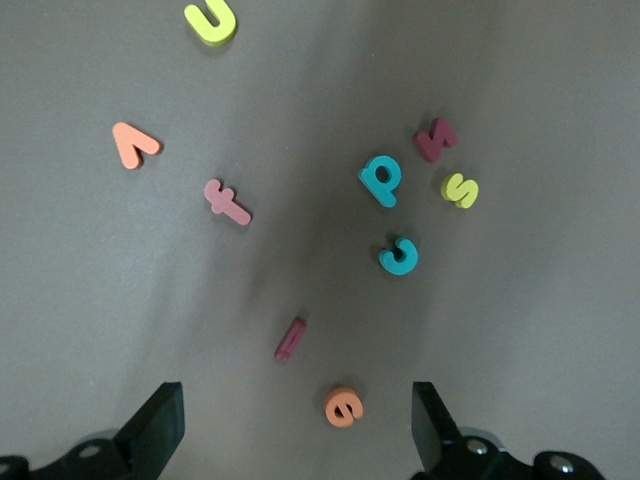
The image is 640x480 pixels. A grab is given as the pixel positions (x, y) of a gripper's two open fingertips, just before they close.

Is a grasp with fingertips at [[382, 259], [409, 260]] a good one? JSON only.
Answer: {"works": false, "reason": "too_narrow"}

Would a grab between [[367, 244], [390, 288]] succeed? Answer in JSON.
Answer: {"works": false, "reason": "slips"}

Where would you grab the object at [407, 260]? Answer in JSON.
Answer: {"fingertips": [[386, 287], [409, 224]]}

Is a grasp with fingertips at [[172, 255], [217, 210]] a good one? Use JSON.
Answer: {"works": false, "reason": "finger_hits_object"}

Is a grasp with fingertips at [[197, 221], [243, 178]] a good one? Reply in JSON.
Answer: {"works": true}

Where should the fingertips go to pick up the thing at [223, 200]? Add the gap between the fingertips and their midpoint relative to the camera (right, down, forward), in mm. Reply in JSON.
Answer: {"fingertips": [[198, 222], [251, 187]], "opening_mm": 38, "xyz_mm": [-60, -24, 237]}

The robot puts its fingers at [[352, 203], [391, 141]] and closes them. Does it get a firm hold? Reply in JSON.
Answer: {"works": true}

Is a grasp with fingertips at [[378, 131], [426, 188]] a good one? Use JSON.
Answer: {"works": false, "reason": "slips"}

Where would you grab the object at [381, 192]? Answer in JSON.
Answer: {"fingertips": [[357, 204], [407, 155]]}

